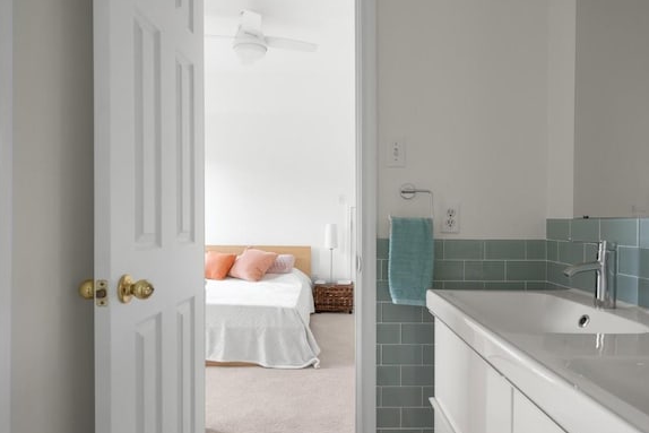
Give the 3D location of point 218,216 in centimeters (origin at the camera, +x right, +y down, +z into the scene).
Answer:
(-139, 0, 565)

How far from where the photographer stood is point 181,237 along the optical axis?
150 cm

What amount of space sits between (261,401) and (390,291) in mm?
1592

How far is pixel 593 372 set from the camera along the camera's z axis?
628 millimetres

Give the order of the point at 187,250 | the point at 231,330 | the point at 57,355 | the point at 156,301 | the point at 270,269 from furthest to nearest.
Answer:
1. the point at 270,269
2. the point at 231,330
3. the point at 187,250
4. the point at 156,301
5. the point at 57,355

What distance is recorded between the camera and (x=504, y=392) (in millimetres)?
798

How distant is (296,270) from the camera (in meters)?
5.39

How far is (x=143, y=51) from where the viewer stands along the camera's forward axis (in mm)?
1231

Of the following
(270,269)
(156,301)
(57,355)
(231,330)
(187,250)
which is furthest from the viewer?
(270,269)

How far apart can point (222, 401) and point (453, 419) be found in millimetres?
2023

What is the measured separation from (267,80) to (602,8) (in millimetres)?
4184

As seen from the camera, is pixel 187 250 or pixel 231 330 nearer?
pixel 187 250

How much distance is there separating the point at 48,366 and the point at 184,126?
85cm

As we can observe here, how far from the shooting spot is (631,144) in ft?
4.14

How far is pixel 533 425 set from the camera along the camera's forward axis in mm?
681

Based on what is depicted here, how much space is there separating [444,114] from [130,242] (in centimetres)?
123

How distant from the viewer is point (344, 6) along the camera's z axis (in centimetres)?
317

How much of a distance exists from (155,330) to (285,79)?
437 centimetres

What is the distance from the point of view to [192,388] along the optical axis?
5.15ft

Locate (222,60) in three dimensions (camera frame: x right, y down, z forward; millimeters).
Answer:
(-1061, -1622, 4476)

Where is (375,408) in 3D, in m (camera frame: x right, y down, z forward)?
(0.21, 0.77, 1.68)

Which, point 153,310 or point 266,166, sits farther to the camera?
point 266,166

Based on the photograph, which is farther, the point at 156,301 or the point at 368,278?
the point at 368,278
